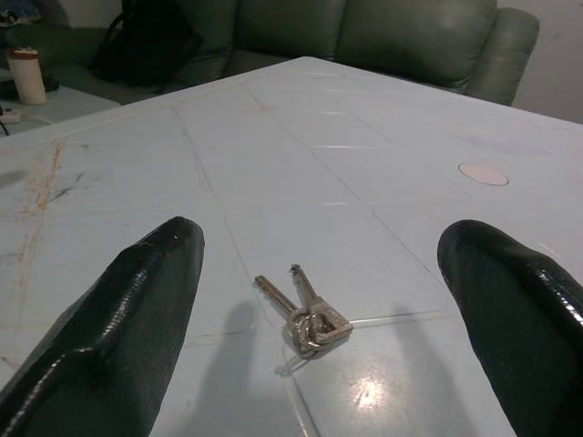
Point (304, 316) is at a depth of 18.7 centimeters.
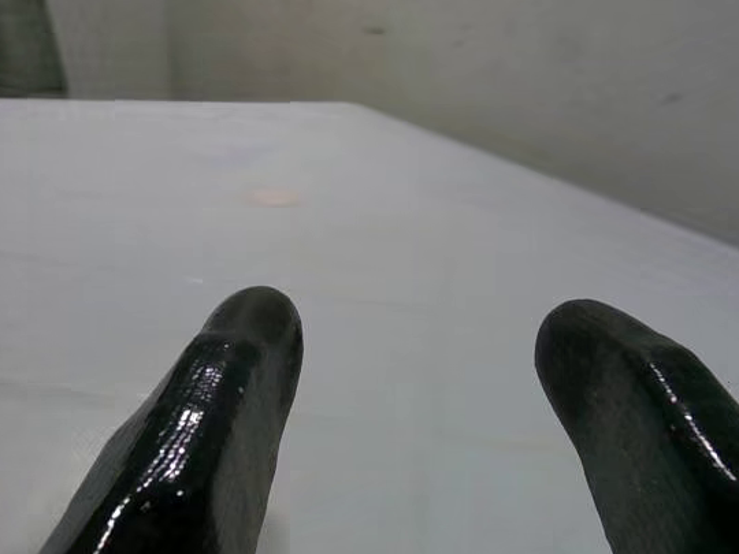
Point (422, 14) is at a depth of 99.7 centimeters.
